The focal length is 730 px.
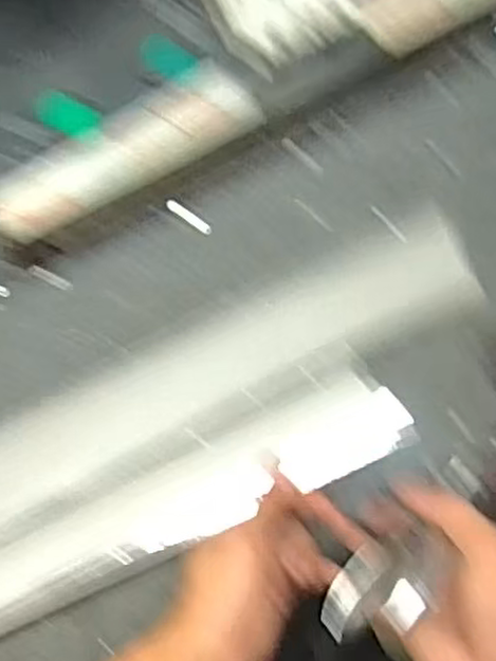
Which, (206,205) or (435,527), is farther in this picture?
(206,205)

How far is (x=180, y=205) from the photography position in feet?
1.765

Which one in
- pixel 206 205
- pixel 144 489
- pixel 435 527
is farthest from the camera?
pixel 206 205

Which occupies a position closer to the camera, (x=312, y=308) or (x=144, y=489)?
(x=144, y=489)

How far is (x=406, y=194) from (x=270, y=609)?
0.999ft

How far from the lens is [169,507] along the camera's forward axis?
472mm

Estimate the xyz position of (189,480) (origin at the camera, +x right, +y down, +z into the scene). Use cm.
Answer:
(-3.9, 10.1, 47.4)

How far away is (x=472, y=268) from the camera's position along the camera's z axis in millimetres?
555

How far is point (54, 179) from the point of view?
442mm

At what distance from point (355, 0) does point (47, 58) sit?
184mm

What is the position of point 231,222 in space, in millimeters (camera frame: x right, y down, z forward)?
(-16, -74, 544)

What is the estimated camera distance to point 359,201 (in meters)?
0.555

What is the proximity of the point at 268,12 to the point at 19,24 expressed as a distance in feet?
0.491

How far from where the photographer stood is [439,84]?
569mm

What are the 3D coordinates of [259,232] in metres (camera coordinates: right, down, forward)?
(0.005, -0.067, 0.547)

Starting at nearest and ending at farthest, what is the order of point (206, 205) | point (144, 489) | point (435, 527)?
point (435, 527), point (144, 489), point (206, 205)

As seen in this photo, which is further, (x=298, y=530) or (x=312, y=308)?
(x=312, y=308)

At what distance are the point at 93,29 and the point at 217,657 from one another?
38.0cm

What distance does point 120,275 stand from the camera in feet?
1.736

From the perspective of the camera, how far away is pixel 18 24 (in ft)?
1.505

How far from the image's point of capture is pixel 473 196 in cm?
56.2

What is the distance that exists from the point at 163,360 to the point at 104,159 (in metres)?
0.150

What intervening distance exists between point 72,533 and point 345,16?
1.193 ft
